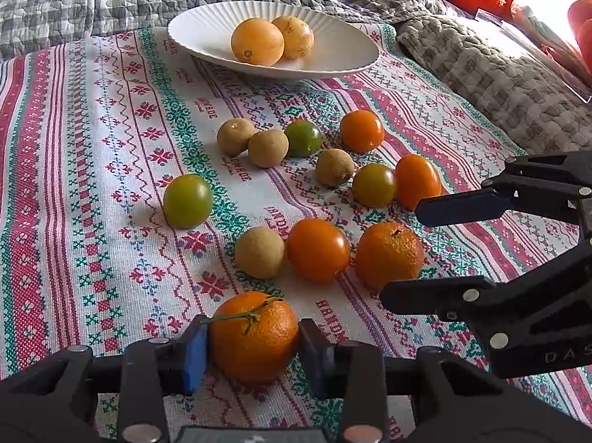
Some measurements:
Question: If the wrist camera were rolled a half turn about its viewing axis before the shot, which side of the orange tomato near (319, 250) would the green tomato near (187, 196) appear on, left or right?
Answer: right

Question: If a sheet slid horizontally across the camera's lens and covered the green tomato near (187, 196) before the orange tomato near (319, 250), which side did it come in from, right or left?
Answer: left

